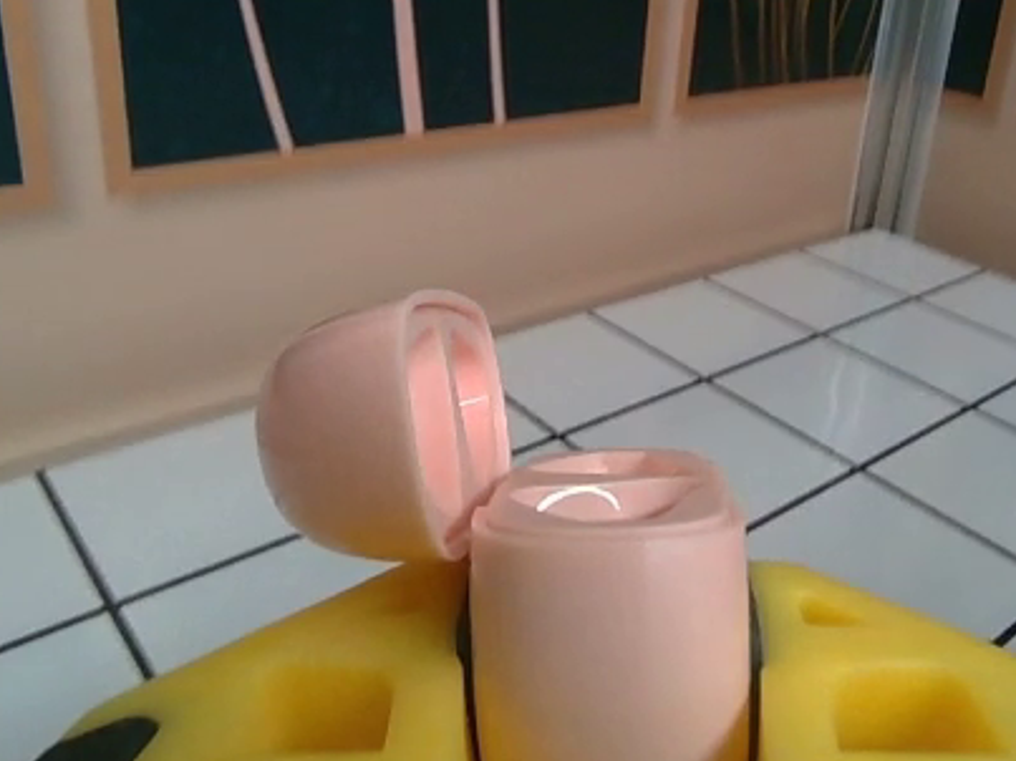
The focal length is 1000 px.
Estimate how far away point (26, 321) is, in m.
0.429
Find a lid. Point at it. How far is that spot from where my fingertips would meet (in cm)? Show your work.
Where the fingertips would meet: pixel (617, 613), depth ≈ 9.4 cm
Lid: pixel (381, 419), depth ≈ 7.6 cm
Forward = object depth − fingertip depth = 7.6 − 9.4 = -1.8 cm
Right of the fingertips ≈ -1.8 cm
Down from the fingertips ≈ -2.1 cm
Distance = √(forward² + right² + down²) = √((-1.8)² + (-1.8)² + (-2.1)²) = 3.3 cm
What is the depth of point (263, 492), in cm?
41.3
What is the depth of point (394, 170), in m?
0.528
